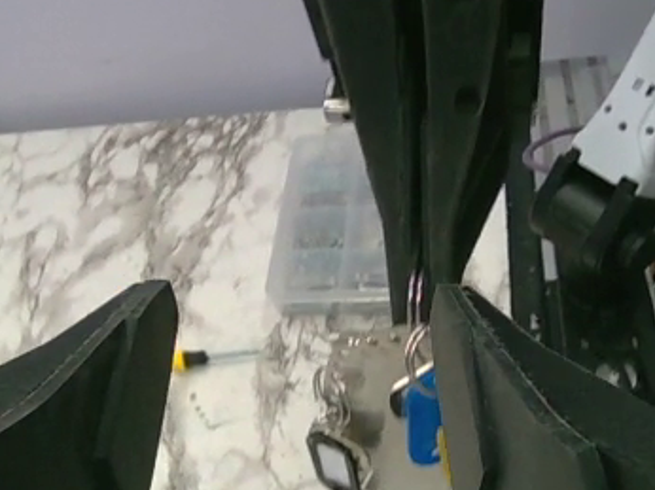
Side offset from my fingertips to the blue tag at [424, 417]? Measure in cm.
3.5 cm to the right.
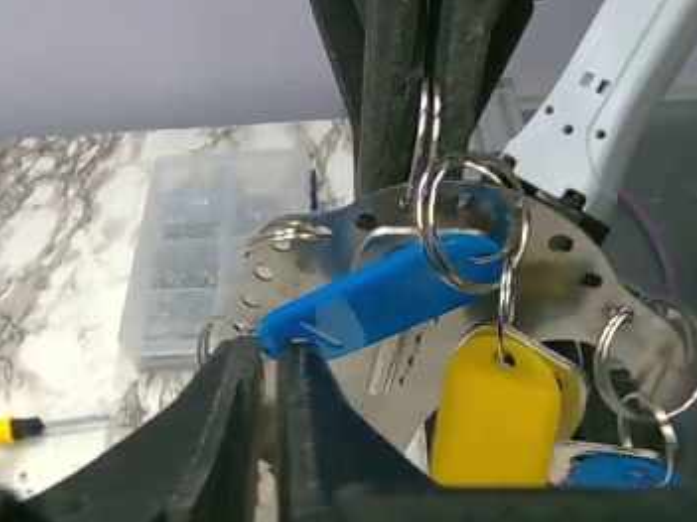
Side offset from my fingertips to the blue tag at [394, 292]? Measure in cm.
2.2 cm to the right.
